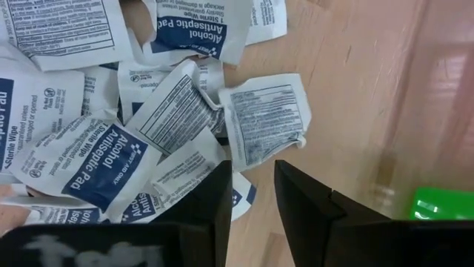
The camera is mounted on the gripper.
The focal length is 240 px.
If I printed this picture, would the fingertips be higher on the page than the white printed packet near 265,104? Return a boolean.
False.
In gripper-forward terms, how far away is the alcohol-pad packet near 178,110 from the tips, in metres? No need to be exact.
0.02 m.
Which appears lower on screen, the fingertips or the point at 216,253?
The point at 216,253.
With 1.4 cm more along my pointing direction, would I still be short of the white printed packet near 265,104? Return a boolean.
True
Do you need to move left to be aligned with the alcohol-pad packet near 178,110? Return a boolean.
True
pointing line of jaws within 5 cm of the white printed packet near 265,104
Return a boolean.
True
